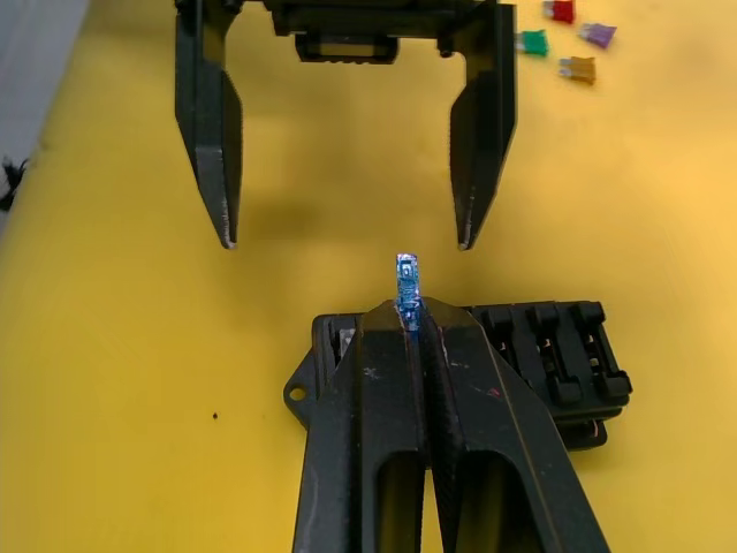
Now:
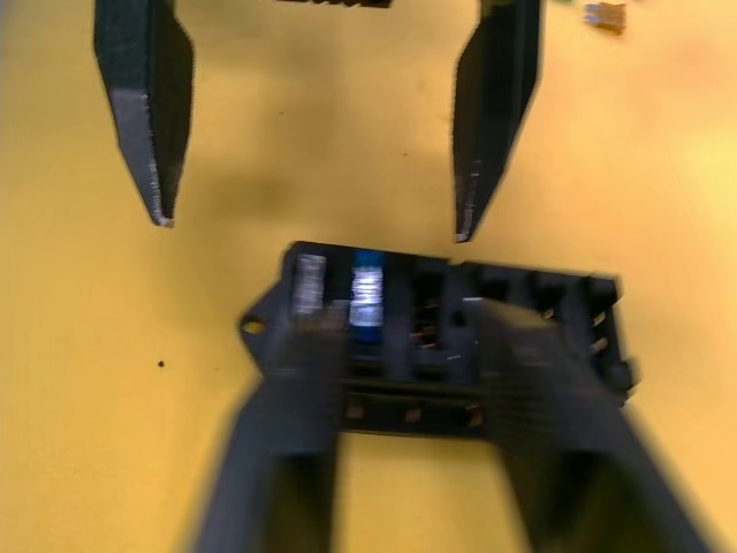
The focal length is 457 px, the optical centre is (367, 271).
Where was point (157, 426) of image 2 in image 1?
[216, 469]
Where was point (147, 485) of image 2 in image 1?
[213, 522]
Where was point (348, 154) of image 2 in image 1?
[361, 211]
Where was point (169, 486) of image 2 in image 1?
[232, 522]
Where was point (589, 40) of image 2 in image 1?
[563, 92]
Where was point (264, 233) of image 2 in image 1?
[294, 288]
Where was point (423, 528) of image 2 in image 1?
hidden
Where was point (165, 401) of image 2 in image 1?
[221, 445]
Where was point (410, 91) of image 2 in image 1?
[411, 150]
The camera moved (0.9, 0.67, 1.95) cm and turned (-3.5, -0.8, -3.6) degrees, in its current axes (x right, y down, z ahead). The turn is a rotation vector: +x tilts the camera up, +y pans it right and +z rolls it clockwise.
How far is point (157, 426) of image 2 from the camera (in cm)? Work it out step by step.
In image 1: (216, 469)
Lens distortion: small
Without the rotation = (216, 469) rotated by (3.5, 0.8, 3.6) degrees = (216, 427)
Disparity in x = 216 - 157 = 59 px
Pixels from centre = 216 - 367 = -151 px
Depth = (focal length * move right - pixels from centre * move ahead) / disparity = (457 * 0.9 - (-151) * 1.95) / 59 = (411.3 - (-294.45)) / 59 = 705.75 / 59 = 12.0 cm
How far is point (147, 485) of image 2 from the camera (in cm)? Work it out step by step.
In image 1: (213, 522)
Lens distortion: small
Without the rotation = (213, 522) rotated by (3.5, 0.8, 3.6) degrees = (211, 476)
Disparity in x = 211 - 147 = 64 px
Pixels from centre = 211 - 367 = -156 px
Depth = (focal length * move right - pixels from centre * move ahead) / disparity = (457 * 0.9 - (-156) * 1.95) / 64 = (411.3 - (-304.2)) / 64 = 715.5 / 64 = 11.2 cm
